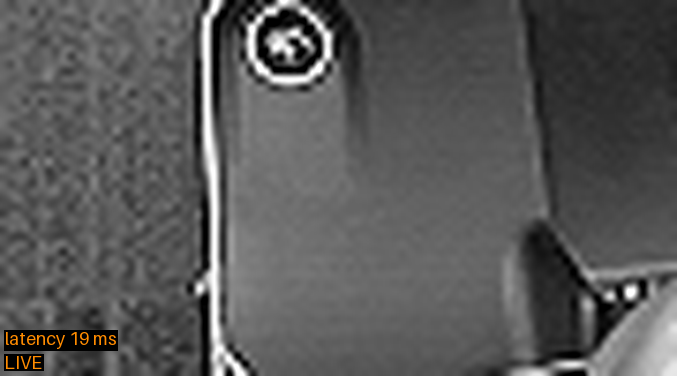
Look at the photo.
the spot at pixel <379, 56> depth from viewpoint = 47 cm.
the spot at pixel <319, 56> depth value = 46 cm.
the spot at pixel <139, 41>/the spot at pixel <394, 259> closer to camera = The spot at pixel <394, 259>.
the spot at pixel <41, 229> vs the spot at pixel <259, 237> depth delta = 27 cm.
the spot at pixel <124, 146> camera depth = 73 cm.
